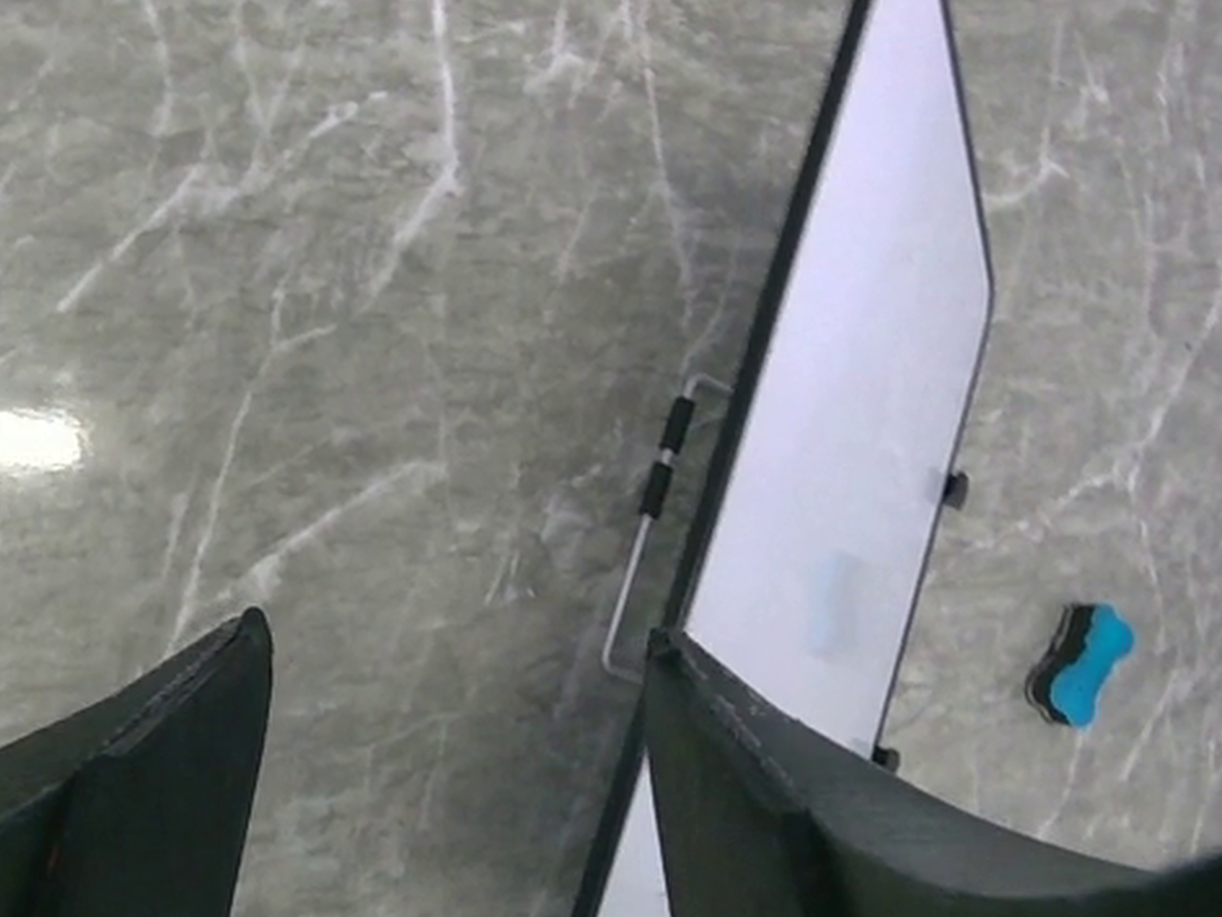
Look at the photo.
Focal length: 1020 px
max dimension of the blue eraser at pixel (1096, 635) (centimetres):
7.8
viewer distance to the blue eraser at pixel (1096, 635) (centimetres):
57.8
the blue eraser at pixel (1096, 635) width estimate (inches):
1.4
